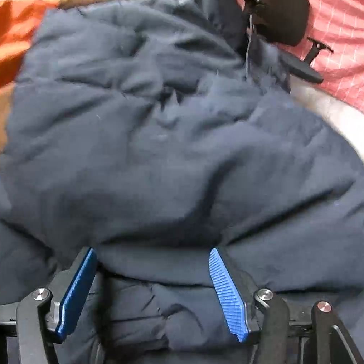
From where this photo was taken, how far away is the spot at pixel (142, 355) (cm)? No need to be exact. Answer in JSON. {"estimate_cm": 9}
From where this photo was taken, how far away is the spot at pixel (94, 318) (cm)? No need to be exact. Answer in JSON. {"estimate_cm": 9}
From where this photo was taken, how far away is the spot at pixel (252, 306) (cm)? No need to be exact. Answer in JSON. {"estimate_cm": 7}
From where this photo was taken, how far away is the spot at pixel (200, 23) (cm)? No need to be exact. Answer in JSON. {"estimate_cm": 23}
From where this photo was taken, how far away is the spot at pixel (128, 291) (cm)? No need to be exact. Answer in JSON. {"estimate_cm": 11}
